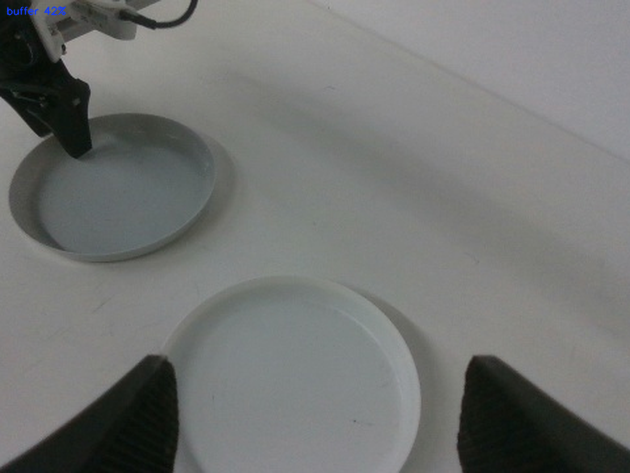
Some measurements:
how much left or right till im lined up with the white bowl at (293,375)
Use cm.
The sideways correction needed to align the end effector with the white bowl at (293,375) is 0.7 centimetres to the left.
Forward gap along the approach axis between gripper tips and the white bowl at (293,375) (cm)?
The white bowl at (293,375) lies ahead of the gripper tips, along the gripper axis, by 27.3 centimetres.
